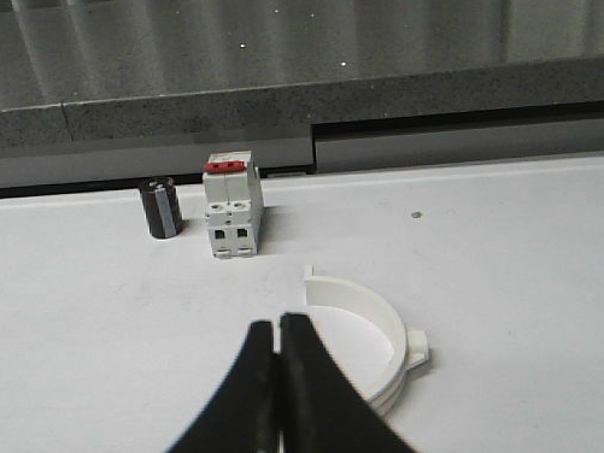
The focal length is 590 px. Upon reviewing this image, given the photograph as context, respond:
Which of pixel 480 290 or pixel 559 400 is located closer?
pixel 559 400

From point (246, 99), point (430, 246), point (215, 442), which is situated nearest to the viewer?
point (215, 442)

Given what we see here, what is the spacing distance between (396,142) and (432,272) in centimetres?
18.0

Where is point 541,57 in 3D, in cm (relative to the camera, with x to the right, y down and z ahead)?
(20.3, -14.4, 51.3)

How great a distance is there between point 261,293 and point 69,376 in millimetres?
137

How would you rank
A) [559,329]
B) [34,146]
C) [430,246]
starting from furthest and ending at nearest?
[34,146]
[430,246]
[559,329]

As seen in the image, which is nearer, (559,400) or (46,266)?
(559,400)

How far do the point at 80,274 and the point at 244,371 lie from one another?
1.352ft

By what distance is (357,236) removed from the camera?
1.568 ft

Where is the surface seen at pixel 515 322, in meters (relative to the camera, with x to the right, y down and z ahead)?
(0.131, 0.059, 0.378)

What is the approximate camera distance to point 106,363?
1.243 ft

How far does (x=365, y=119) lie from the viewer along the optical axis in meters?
0.536

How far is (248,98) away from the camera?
1.731 feet

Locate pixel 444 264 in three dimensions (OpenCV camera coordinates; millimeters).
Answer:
(102, 27, 436)

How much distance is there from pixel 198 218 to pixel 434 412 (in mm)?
279

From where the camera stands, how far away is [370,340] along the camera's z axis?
1.234 feet

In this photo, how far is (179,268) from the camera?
0.462 metres

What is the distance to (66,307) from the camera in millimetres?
432

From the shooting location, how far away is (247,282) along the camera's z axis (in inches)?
17.30

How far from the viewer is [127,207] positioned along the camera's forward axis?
55.5cm

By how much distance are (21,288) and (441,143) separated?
38.9 centimetres

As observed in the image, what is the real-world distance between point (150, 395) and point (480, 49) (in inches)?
16.30
